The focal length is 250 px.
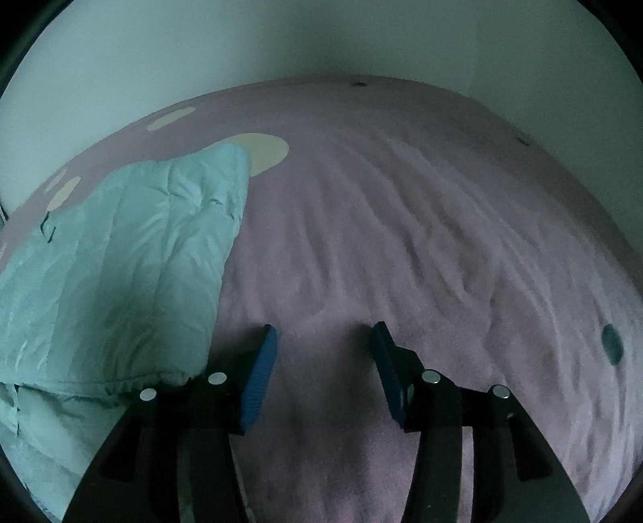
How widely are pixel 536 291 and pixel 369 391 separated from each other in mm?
152

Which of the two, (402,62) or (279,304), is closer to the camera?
(279,304)

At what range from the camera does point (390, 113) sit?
0.337 metres

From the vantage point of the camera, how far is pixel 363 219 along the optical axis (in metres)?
0.181

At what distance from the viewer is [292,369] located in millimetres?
116

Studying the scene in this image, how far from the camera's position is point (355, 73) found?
48.2 cm

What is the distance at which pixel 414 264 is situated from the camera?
0.156m

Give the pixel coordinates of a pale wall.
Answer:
(281, 48)

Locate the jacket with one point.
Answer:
(120, 262)

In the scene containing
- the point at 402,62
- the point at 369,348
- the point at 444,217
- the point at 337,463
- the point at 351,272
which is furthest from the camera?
the point at 402,62

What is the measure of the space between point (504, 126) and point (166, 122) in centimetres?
75.7

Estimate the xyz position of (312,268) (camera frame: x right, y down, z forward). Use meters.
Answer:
(-0.009, 0.001, 0.154)

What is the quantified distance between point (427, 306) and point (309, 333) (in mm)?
71

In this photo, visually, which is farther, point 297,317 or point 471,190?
point 471,190

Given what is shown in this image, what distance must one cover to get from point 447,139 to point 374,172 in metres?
0.171

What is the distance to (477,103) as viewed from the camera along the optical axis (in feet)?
1.687

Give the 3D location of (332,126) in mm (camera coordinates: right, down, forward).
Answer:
(9, -189, 292)

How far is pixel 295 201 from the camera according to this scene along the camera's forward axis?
0.194m

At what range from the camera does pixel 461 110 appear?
41.9 centimetres
